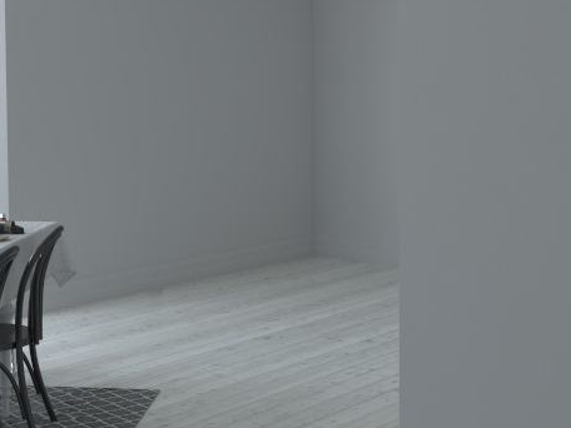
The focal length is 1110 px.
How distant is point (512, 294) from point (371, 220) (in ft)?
26.0

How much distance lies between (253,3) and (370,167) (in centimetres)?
169

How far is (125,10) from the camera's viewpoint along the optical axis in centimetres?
774

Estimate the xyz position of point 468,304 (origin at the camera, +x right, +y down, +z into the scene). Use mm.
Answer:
(251, 124, 1571)

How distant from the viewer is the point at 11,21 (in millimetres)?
6925

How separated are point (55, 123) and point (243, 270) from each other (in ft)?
7.62

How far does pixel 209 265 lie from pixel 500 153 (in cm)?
722

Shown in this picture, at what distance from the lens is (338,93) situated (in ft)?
31.2

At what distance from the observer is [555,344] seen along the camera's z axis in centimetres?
150

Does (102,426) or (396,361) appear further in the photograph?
(396,361)

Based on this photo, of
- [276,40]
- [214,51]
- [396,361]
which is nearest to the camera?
[396,361]

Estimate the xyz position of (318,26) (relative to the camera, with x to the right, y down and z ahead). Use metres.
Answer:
(0.29, -1.61, 9.55)

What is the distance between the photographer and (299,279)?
338 inches

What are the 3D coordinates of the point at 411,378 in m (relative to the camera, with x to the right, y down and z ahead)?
(0.18, 0.24, 1.64)

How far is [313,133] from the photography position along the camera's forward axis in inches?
382

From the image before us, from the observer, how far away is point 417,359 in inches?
64.1

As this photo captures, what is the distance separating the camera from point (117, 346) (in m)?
6.40

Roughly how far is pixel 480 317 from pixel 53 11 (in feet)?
20.0

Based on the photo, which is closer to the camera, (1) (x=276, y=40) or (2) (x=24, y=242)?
(2) (x=24, y=242)

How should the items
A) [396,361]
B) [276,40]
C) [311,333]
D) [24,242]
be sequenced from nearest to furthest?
[24,242], [396,361], [311,333], [276,40]

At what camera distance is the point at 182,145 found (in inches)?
328

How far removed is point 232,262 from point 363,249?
1.24m

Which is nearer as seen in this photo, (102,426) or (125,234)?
(102,426)
